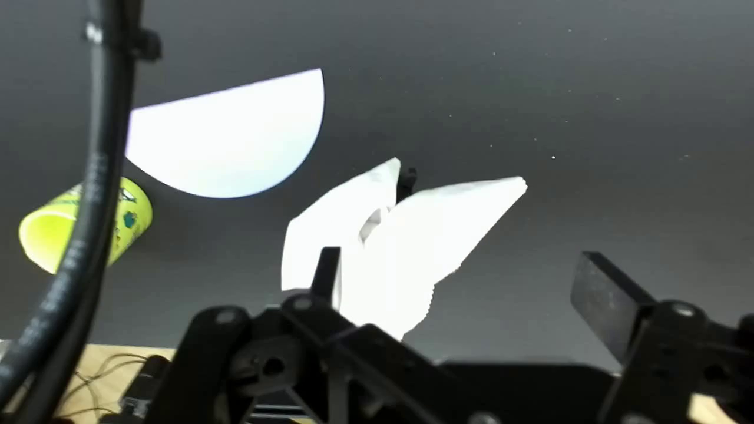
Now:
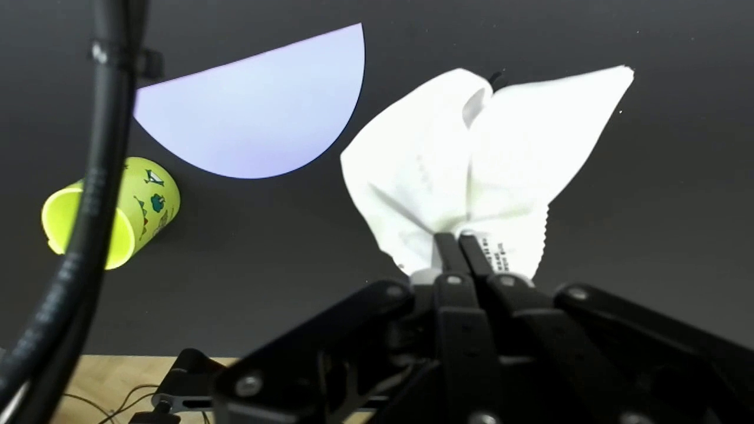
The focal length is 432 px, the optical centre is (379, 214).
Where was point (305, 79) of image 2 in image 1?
[269, 115]
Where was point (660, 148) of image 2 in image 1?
[586, 193]
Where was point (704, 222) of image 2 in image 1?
[623, 257]
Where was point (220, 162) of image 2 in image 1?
[190, 182]
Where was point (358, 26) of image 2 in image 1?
[318, 71]
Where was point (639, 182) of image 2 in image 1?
[568, 221]
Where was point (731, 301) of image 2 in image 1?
hidden
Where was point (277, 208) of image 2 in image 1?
[243, 225]
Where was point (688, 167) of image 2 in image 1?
[611, 210]
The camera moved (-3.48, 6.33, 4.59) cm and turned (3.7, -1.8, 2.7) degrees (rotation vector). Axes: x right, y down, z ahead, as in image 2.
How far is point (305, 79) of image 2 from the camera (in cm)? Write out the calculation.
In image 1: (269, 115)
Lens distortion: small
Corrected for the turn = (269, 115) rotated by (-3.7, 1.8, -2.7) degrees = (281, 149)
Parallax in y = 149 - 79 = 70 px
Pixels from centre = 149 - 214 = -65 px
Depth = (focal length * move down - pixels from centre * move ahead) / parallax = (432 * 6.33 - (-65) * 4.59) / 70 = (2734.56 - (-298.35)) / 70 = 3032.91 / 70 = 43.3 cm
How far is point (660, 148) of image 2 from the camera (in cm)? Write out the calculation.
In image 1: (586, 193)
Lens distortion: small
Corrected for the turn = (586, 193) rotated by (-3.7, 1.8, -2.7) degrees = (602, 211)
Parallax in y = 211 - 148 = 63 px
Pixels from centre = 211 - 214 = -3 px
Depth = (focal length * move down - pixels from centre * move ahead) / parallax = (432 * 6.33 - (-3) * 4.59) / 63 = (2734.56 - (-13.77)) / 63 = 2748.33 / 63 = 43.6 cm
